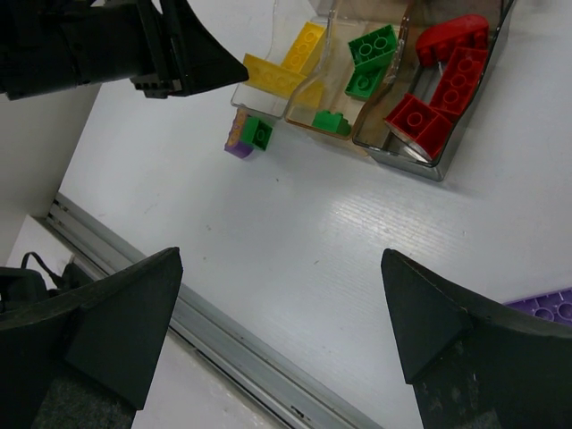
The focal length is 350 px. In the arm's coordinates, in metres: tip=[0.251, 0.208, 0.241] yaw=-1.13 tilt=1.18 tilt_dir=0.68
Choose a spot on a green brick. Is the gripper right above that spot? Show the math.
Green brick: at (374, 48)
Going straight down, the gripper lands at: (403, 281)
Offset right in the picture ≈ -0.004 m
Offset up in the picture ≈ 0.235 m
Picture right, in the arm's axes = (cos(yaw), sin(yaw)) = (cos(-1.13), sin(-1.13)) = (0.427, -0.904)
Picture up, in the arm's axes = (-sin(yaw), cos(yaw)) = (0.904, 0.427)
Move = offset right × picture right + offset up × picture up = -0.004 × (0.427, -0.904) + 0.235 × (0.904, 0.427) = (0.211, 0.104) m
New position = tip + move = (0.251, 0.208) + (0.211, 0.104) = (0.462, 0.312) m
Length of the move = √(0.211² + 0.104²) = 0.235 m
Lined up (within 0.02 m)? 0.235 ≥ 0.02, so no
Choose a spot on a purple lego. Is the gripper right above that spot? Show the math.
Purple lego: at (552, 306)
Going straight down, the gripper lands at: (403, 281)
Offset right in the picture ≈ 0.115 m
Offset up in the picture ≈ -0.021 m
Picture right, in the arm's axes = (cos(yaw), sin(yaw)) = (cos(-1.13), sin(-1.13)) = (0.427, -0.904)
Picture up, in the arm's axes = (-sin(yaw), cos(yaw)) = (0.904, 0.427)
Move = offset right × picture right + offset up × picture up = 0.115 × (0.427, -0.904) + (-0.021) × (0.904, 0.427) = (0.030, -0.113) m
New position = tip + move = (0.251, 0.208) + (0.030, -0.113) = (0.281, 0.095) m
Length of the move = √(0.030² + (-0.113)²) = 0.117 m
Lined up (within 0.02 m)? 0.117 ≥ 0.02, so no
